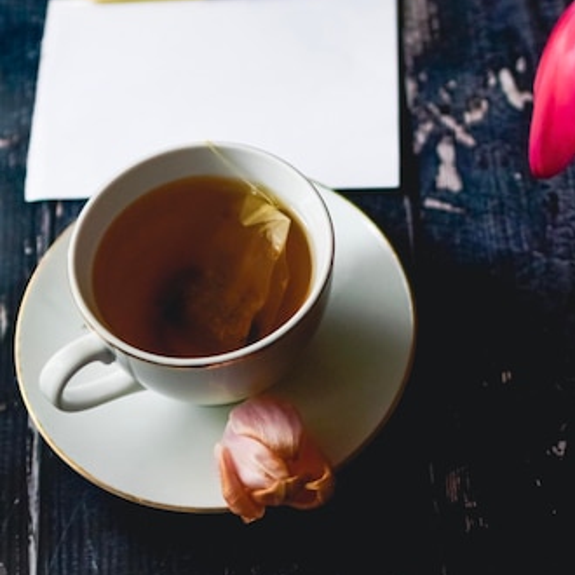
1. Which would the camera see as farther away: the blank note paper or the white saucer?
The blank note paper.
2. I'd like to know the distance between the teacup handle at [91, 387] and the blank note paper at [218, 84].
Approx. 6.8 inches.
3. how long the blank note paper in real life
Approx. 5.7 inches.
4. Tell me the width of the teacup handle in the real world.
Approx. 1.2 inches.
